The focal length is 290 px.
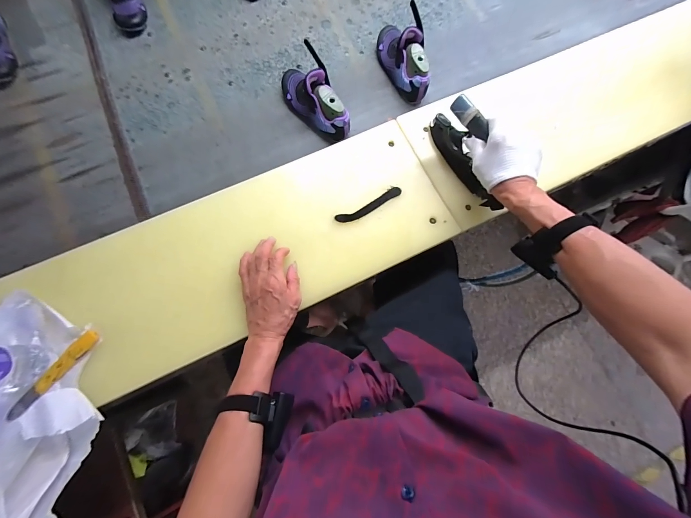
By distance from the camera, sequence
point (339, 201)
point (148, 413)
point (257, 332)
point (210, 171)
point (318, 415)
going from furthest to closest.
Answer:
point (148, 413) > point (210, 171) > point (339, 201) > point (257, 332) > point (318, 415)

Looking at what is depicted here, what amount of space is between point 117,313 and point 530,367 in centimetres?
140.6

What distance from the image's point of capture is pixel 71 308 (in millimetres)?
467

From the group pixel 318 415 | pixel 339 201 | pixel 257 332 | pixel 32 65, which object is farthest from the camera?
pixel 32 65

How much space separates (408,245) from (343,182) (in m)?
0.170

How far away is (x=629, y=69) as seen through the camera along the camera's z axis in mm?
699

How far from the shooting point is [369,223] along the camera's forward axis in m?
0.542

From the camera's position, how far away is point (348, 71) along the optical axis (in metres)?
0.689

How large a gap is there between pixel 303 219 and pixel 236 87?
38.8cm

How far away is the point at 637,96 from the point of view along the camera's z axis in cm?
67.5

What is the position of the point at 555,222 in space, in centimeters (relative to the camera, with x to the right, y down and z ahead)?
(27.4, -4.8, 37.9)

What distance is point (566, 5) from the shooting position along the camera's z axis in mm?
778

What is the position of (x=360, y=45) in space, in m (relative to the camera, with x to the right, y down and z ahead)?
(0.036, -0.521, 0.710)

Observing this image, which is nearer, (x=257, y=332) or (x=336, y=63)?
(x=257, y=332)

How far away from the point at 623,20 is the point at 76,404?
1406mm

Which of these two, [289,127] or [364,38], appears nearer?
[289,127]

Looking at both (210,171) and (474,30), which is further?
(474,30)

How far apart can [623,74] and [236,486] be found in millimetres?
1120

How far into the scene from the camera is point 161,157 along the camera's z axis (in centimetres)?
60.7

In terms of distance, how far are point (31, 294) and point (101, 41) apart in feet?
2.083

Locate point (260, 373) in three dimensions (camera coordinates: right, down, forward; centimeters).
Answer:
(-11.9, 16.1, 40.8)

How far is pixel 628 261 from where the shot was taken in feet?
1.048

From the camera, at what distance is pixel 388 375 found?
1.324 ft
